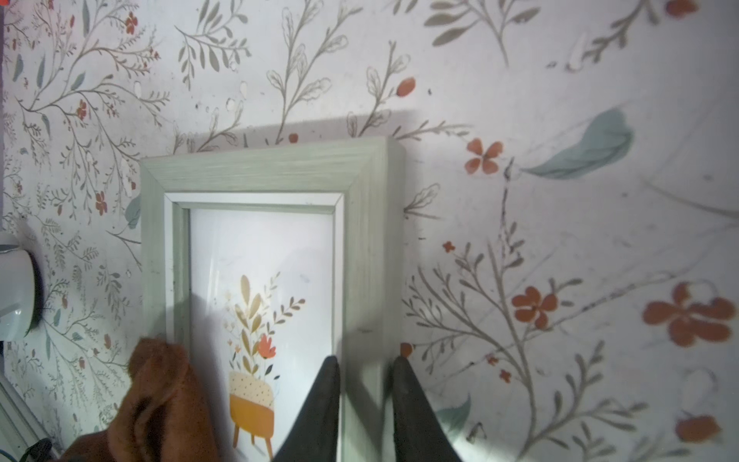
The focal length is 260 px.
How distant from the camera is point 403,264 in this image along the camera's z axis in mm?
104

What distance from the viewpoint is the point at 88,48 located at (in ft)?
0.675

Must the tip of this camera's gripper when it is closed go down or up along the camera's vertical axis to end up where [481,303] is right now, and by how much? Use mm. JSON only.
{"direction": "up", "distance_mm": 25}

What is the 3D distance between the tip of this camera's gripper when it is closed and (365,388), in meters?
0.007

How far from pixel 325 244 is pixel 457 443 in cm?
8.9

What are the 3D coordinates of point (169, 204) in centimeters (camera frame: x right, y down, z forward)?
(-10.8, -1.1, 14.3)

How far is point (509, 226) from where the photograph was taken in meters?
0.088

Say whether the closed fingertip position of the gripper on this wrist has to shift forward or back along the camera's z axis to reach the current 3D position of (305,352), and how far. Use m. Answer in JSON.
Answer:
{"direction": "forward", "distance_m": 0.029}

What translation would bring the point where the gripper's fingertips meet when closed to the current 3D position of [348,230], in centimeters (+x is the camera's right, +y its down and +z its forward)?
(-0.7, -4.9, 0.3)

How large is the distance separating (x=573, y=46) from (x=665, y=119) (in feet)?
0.103

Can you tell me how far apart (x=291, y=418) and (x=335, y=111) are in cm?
14.0

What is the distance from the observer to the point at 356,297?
99 millimetres

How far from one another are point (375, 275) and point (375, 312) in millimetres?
13

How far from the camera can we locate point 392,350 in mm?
99

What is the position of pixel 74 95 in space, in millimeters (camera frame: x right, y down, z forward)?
(-248, -104, 219)

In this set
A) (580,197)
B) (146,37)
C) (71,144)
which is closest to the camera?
(580,197)

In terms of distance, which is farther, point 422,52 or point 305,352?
point 305,352

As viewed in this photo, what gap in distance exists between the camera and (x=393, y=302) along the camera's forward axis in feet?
0.326

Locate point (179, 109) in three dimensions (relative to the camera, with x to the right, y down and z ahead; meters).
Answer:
(-0.116, -0.068, 0.160)

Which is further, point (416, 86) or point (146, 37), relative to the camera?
point (146, 37)

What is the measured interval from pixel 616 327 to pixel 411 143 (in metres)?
0.085

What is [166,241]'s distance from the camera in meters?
0.145

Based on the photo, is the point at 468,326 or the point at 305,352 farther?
the point at 305,352

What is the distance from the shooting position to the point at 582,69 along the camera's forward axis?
78 mm

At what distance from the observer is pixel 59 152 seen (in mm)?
236

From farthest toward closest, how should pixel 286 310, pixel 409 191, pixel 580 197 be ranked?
pixel 286 310 > pixel 409 191 > pixel 580 197

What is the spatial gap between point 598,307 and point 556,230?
0.080 feet
